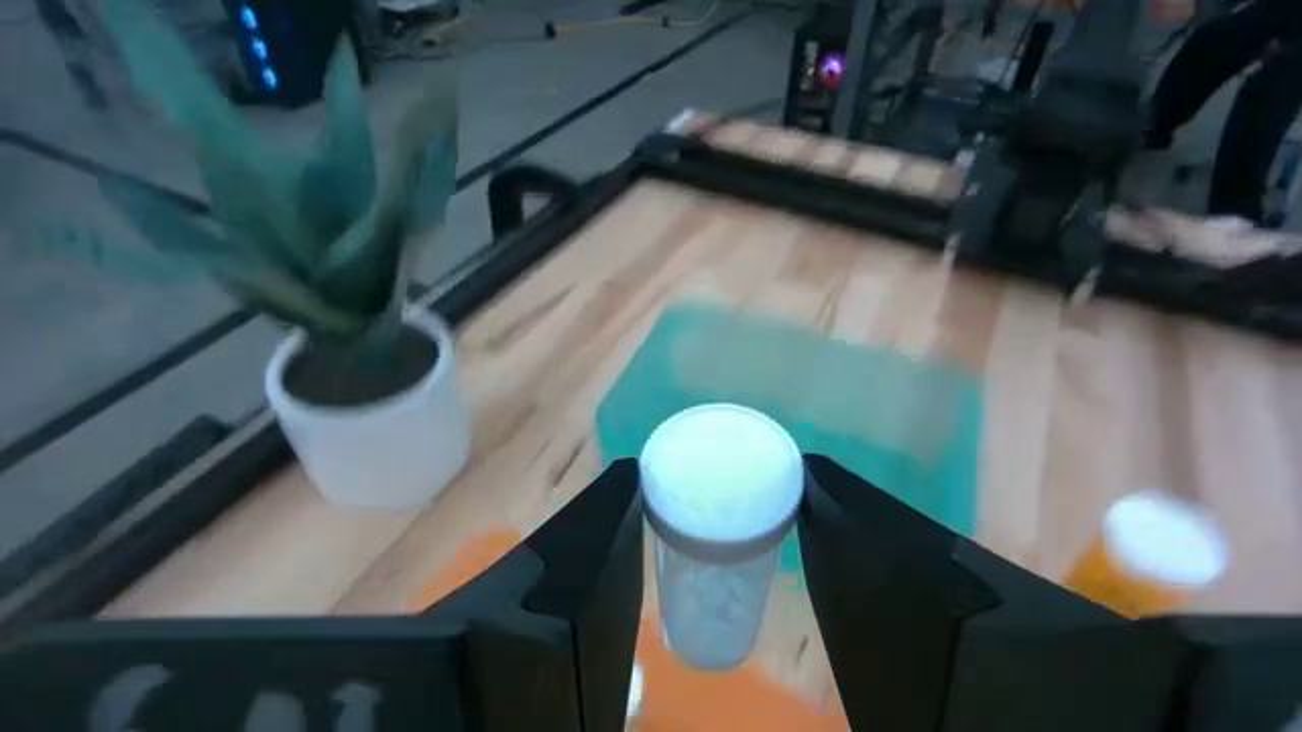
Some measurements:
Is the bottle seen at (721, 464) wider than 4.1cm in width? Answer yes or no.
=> no
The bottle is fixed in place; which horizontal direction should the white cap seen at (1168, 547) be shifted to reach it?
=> left
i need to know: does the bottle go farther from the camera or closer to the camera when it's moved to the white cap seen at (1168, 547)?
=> farther
